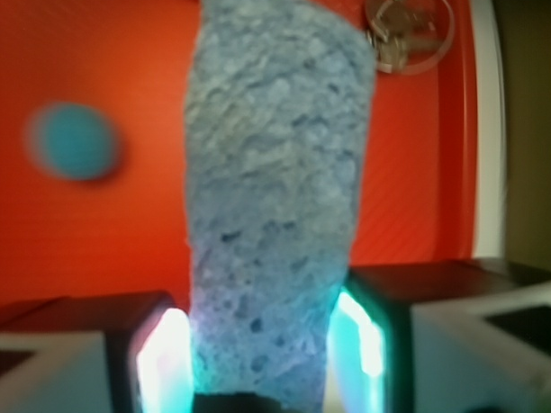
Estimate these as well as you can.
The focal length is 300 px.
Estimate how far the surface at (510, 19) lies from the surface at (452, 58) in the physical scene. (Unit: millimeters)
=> 60 mm or so.
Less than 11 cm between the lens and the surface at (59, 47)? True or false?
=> false
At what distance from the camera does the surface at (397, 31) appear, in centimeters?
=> It's about 17.6 cm away.
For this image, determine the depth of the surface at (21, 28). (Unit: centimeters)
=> Close to 14.3 cm.
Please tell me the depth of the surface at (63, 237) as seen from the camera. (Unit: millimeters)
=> Approximately 161 mm.
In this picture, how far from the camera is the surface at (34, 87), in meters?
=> About 0.149 m from the camera.
